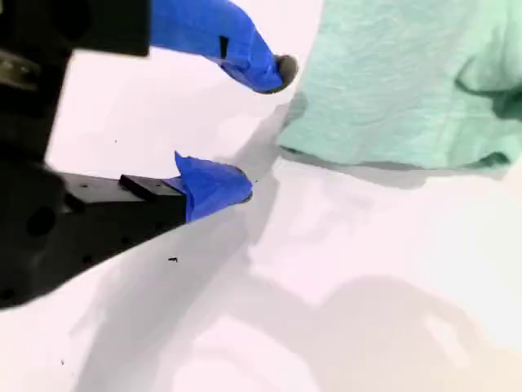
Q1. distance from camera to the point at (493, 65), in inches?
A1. 5in.

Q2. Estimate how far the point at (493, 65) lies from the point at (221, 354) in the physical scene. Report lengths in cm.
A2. 15cm.

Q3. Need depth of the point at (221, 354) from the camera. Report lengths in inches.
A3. 5in.

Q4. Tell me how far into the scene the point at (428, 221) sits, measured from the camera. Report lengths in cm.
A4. 11cm.

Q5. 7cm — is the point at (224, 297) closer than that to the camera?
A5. No.

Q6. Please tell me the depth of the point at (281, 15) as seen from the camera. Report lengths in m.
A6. 0.20m.

